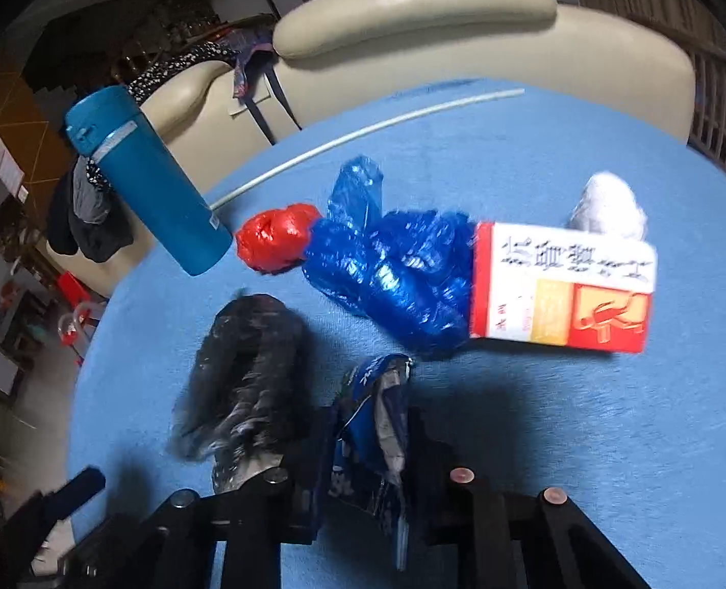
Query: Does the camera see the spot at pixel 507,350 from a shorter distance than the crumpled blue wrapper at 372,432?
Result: no
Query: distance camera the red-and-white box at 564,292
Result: 10.4 cm
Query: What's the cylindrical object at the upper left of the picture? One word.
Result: Bottle
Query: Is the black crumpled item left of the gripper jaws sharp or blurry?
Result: Blurry
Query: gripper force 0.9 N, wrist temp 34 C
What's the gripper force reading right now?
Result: 0.9 N
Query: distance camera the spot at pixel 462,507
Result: 6.2 cm
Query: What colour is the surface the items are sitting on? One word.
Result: Blue
